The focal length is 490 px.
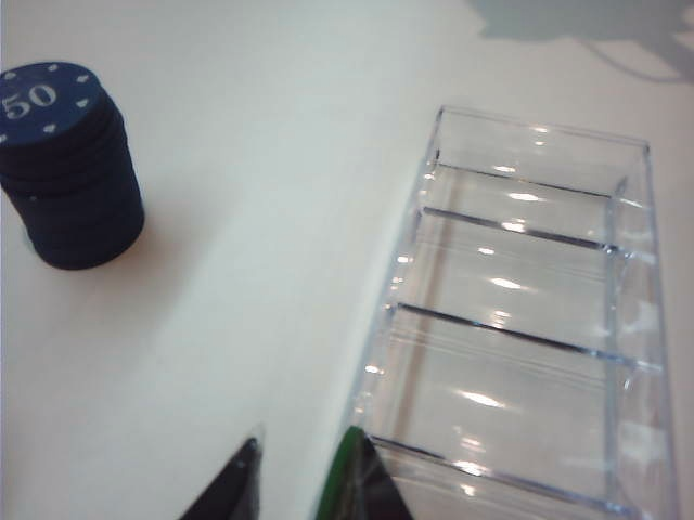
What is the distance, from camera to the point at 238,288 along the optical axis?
0.554 ft

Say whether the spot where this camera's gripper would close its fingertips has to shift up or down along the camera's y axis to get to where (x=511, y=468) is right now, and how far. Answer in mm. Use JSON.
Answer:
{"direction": "down", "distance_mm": 19}

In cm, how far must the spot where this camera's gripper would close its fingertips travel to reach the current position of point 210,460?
5.4

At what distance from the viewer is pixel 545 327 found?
161mm

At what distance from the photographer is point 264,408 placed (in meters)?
0.14

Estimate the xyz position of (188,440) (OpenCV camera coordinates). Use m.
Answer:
(-0.047, 0.051, 0.140)

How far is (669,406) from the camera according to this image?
0.15 metres

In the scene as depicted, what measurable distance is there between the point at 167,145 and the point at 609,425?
19.4cm

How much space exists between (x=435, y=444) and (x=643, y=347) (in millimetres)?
75

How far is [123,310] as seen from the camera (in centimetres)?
16.4

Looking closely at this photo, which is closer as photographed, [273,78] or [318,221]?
[318,221]

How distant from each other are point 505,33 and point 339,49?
8.8cm

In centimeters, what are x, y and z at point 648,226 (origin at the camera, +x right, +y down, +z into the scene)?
(10.9, -1.3, 18.5)

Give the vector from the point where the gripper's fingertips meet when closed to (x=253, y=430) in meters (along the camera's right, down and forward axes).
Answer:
(-0.020, 0.011, 0.046)

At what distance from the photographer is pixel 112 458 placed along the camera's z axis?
5.37 inches

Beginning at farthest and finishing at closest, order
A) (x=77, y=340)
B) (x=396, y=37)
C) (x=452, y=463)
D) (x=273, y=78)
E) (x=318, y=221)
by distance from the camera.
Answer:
(x=396, y=37), (x=273, y=78), (x=318, y=221), (x=77, y=340), (x=452, y=463)

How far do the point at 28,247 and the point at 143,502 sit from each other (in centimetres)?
10.4

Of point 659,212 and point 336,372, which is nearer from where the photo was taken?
point 336,372

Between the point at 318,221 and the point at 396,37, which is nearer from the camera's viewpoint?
the point at 318,221

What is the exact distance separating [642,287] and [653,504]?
0.07 meters

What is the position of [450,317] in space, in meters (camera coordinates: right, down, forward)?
(0.031, 0.019, 0.161)

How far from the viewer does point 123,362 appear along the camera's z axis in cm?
15.3

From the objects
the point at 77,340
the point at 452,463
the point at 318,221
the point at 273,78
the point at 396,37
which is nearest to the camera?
the point at 452,463

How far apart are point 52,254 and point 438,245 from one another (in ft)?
0.44

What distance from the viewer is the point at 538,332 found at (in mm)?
160

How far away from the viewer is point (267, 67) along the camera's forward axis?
9.57 inches

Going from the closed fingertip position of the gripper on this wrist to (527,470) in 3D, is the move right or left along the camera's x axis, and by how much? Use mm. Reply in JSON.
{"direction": "right", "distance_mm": 56}
